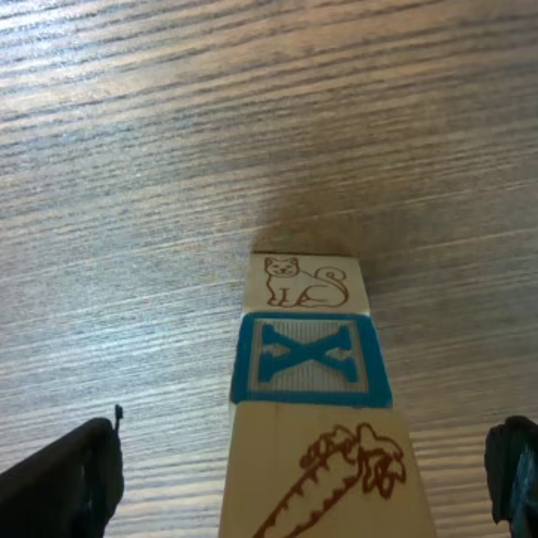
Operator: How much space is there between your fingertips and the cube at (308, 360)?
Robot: 1.6 centimeters.
